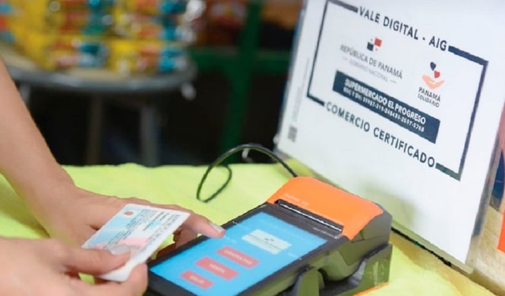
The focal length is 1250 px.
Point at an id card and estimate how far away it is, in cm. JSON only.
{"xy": [136, 235], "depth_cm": 103.8}
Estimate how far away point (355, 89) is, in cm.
128.1
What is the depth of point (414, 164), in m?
1.21
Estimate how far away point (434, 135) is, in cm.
118.4
